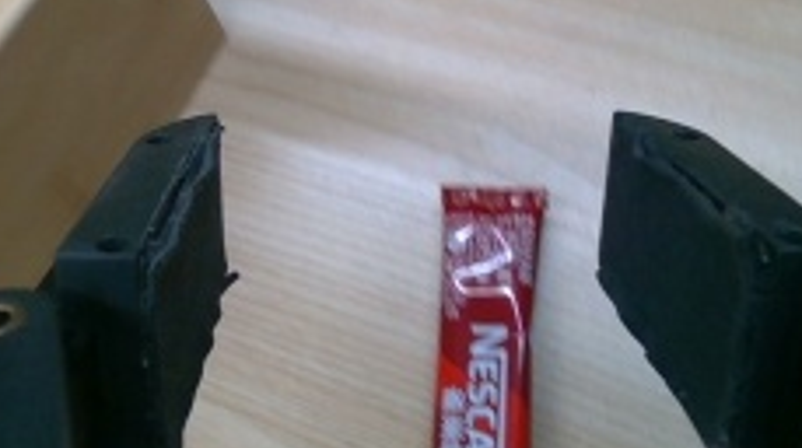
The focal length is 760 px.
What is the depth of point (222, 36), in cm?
24.5
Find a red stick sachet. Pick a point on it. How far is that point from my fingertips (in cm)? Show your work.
Where the fingertips would meet: pixel (409, 159), depth ≈ 11.2 cm
Red stick sachet: pixel (492, 215), depth ≈ 19.2 cm
Ahead = object depth - fingertip depth = 19.2 - 11.2 = 8.0 cm
Right of the fingertips ≈ 2.7 cm
Down from the fingertips ≈ 1.9 cm
Total distance = √(ahead² + right² + down²) = √(8.0² + 2.7² + 1.9²) = 8.7 cm
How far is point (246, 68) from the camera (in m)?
0.240
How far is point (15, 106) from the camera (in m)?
0.175
